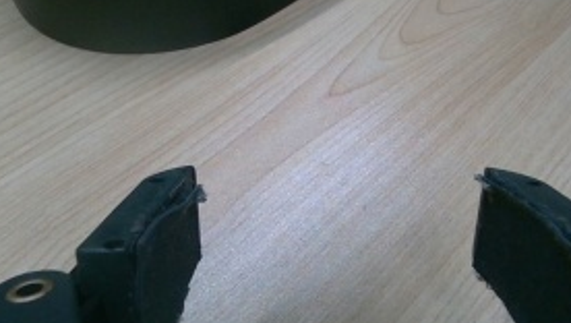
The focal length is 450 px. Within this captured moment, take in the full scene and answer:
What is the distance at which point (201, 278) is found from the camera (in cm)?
12.9

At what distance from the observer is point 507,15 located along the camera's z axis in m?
0.204

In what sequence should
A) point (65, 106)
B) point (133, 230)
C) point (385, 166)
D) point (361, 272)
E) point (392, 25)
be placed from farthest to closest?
point (392, 25) > point (65, 106) > point (385, 166) > point (361, 272) > point (133, 230)

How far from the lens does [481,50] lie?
0.189 m

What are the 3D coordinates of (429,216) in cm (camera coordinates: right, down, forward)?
(4.5, 1.7, 14.0)

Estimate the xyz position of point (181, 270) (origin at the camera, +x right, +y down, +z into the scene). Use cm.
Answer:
(-2.0, 2.1, 8.8)

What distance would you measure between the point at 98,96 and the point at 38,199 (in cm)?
4.9

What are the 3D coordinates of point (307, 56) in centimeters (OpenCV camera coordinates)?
(0.9, -4.4, 18.9)

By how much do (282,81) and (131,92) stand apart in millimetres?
60

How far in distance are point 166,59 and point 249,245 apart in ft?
0.313

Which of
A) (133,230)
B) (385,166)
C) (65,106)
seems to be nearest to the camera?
(133,230)

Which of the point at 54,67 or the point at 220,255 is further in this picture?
the point at 54,67

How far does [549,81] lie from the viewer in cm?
17.7

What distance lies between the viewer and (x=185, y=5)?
179 millimetres

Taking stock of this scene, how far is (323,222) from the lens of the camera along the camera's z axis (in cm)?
14.0

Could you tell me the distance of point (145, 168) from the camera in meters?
0.155

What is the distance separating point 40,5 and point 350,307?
0.169 m

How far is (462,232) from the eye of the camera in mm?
136

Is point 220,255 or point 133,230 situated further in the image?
point 220,255

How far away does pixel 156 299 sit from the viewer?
0.248 ft

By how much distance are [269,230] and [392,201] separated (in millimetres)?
40

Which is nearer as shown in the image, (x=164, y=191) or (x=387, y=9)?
(x=164, y=191)

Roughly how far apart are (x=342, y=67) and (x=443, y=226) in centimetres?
8.0
